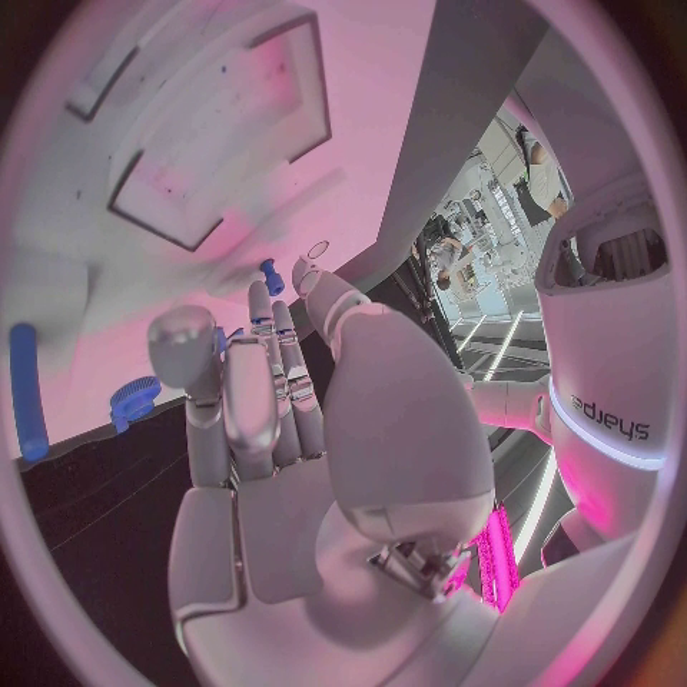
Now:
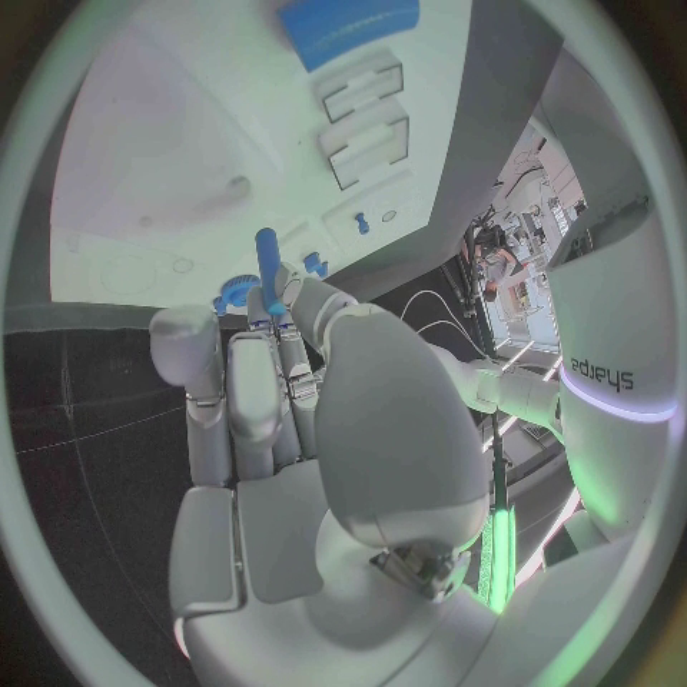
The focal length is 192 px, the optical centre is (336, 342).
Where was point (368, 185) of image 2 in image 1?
[270, 213]
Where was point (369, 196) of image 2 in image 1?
[279, 231]
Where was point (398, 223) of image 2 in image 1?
[337, 252]
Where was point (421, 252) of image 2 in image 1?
[370, 270]
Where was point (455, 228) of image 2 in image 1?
[409, 235]
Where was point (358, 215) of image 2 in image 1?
[267, 264]
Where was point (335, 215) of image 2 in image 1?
[227, 276]
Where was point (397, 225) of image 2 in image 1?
[335, 254]
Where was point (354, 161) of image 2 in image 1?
[197, 180]
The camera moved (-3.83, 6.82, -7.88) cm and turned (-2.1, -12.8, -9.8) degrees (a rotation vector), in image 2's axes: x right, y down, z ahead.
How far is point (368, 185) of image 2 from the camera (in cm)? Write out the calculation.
Match in image 1: (270, 213)
Lens distortion: too large to triangulate
Depth by eye ≈ 17.5 cm
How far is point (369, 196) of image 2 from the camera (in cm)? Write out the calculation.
Match in image 1: (279, 231)
Lens distortion: too large to triangulate
Depth by eye ≈ 19.2 cm
